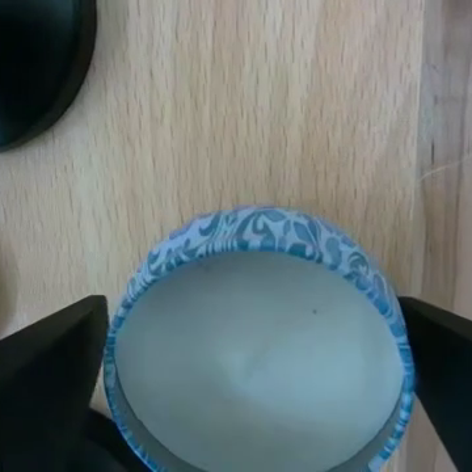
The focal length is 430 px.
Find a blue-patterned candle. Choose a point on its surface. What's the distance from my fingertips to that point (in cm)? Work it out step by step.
Where the fingertips would meet: pixel (254, 314), depth ≈ 11.0 cm
Blue-patterned candle: pixel (256, 334), depth ≈ 9.0 cm
Forward = object depth − fingertip depth = 9.0 − 11.0 = -2.0 cm
Right of the fingertips ≈ -0.1 cm
Down from the fingertips ≈ 0.1 cm
Straight-line distance = √(forward² + right² + down²) = √((-2.0)² + (-0.1)² + 0.1²) = 2.0 cm
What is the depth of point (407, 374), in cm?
8.1
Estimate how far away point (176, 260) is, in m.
0.077
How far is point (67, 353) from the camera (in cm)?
8.3
